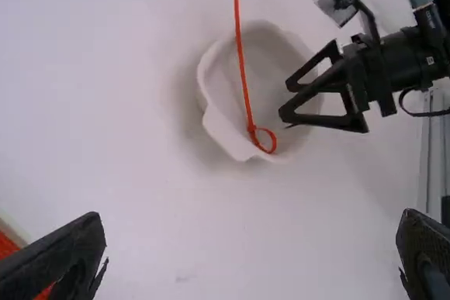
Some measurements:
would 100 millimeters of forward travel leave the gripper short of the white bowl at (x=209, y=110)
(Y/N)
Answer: Y
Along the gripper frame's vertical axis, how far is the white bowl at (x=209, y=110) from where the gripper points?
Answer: The TCP, moving up or down in the tool frame to center on the white bowl at (x=209, y=110), needs to go 4.5 centimeters down.
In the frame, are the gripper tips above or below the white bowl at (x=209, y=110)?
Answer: The gripper tips appear below the white bowl at (x=209, y=110) in the frame.
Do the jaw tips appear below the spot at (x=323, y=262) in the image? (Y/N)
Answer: N.
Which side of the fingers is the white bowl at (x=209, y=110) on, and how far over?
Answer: Centering the tool tip on the white bowl at (x=209, y=110) calls for a sideways translation of 3.8 centimeters left.
